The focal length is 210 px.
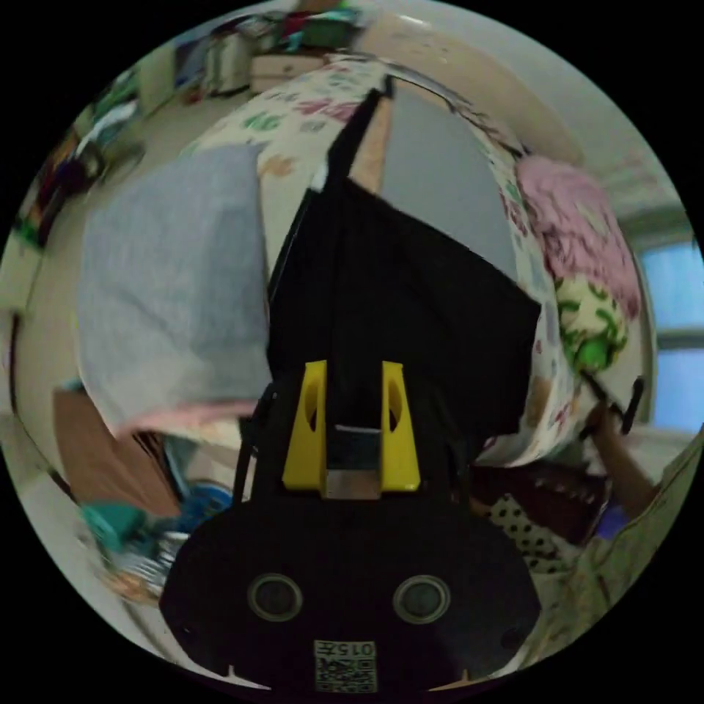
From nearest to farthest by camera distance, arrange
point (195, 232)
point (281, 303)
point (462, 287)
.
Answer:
point (195, 232) < point (281, 303) < point (462, 287)

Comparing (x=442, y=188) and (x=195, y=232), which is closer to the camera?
(x=195, y=232)

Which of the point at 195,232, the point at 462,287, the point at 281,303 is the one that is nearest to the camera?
the point at 195,232

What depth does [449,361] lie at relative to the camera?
34.1 cm

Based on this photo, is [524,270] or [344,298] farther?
[524,270]

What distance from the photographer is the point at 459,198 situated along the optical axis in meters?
0.376

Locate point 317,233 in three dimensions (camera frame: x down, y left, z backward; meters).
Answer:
(-0.181, 0.056, -0.266)

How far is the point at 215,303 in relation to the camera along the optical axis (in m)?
0.169

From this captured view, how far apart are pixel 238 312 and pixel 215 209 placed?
13.5 cm

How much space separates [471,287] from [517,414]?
354 millimetres

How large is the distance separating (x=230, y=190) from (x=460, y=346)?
428mm

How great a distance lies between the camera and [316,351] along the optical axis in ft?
0.866

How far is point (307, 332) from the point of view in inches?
10.26

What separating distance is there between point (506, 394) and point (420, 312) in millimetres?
309

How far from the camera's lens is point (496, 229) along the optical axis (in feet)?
1.378

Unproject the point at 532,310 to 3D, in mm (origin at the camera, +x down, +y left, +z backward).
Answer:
(-137, -513, -457)

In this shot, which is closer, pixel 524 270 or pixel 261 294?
pixel 261 294

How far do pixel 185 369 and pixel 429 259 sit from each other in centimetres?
38.8

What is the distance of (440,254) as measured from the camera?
0.337 m

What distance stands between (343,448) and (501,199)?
0.858m

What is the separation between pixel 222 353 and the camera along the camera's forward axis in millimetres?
171

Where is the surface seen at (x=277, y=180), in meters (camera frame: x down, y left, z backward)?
(-0.290, 0.128, -0.246)

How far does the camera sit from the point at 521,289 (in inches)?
17.31
